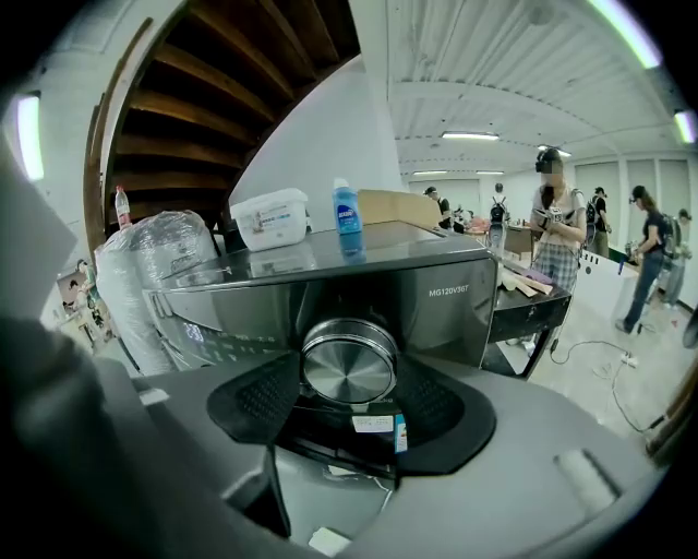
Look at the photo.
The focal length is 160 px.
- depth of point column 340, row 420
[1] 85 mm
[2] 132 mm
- 2
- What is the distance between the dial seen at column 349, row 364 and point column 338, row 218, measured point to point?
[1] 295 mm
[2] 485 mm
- 1
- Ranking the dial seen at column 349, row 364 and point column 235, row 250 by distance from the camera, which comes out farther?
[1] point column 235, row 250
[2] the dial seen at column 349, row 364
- 1
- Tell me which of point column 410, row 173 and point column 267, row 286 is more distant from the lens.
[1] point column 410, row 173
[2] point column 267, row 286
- 1
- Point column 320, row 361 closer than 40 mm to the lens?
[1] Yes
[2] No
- 2
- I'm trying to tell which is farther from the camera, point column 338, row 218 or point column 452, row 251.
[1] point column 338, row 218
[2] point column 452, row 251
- 1
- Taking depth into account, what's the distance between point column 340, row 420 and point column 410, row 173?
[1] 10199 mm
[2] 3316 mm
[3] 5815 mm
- 3
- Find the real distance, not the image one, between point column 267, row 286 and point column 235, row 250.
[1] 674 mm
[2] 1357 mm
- 2
